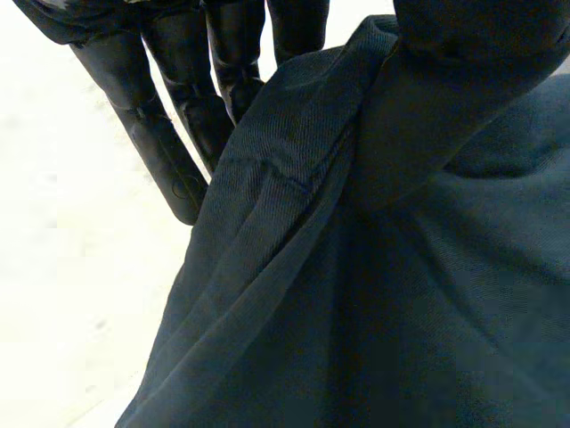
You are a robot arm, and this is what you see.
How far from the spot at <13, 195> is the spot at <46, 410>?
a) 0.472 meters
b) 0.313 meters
b)
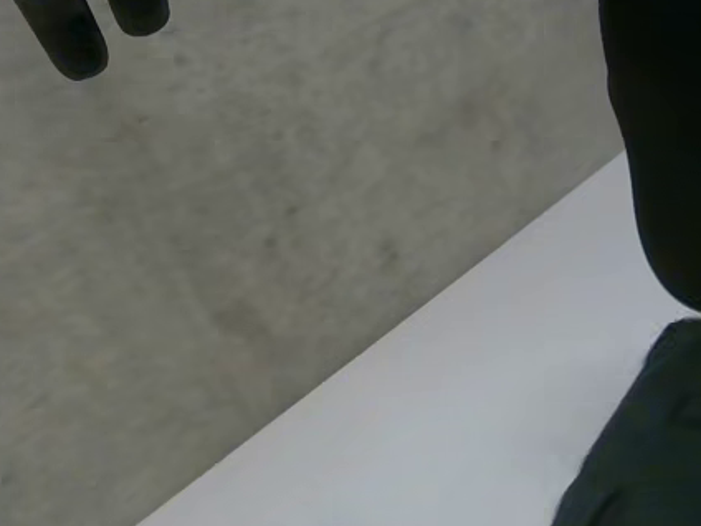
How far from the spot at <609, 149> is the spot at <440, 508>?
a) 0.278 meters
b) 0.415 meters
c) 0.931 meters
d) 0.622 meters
d)
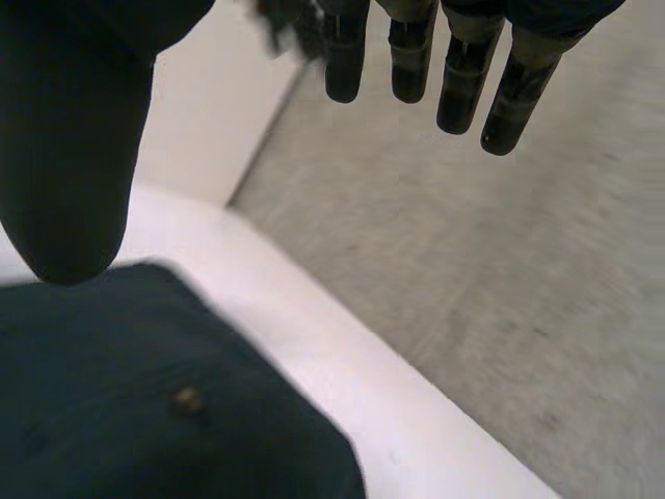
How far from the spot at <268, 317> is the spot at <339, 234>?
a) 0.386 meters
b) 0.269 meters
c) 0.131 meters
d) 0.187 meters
b)
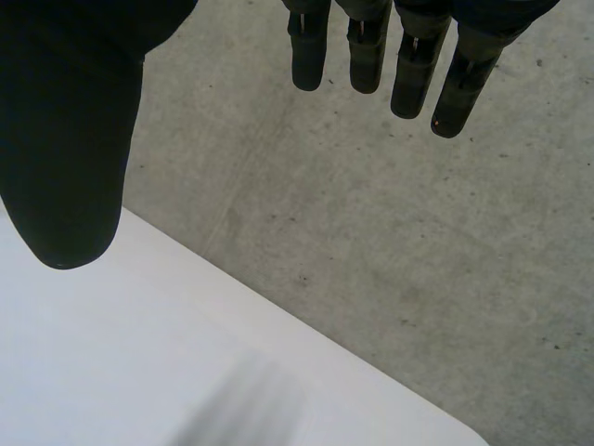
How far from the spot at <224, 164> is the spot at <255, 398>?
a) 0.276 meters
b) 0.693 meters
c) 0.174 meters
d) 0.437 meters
d)
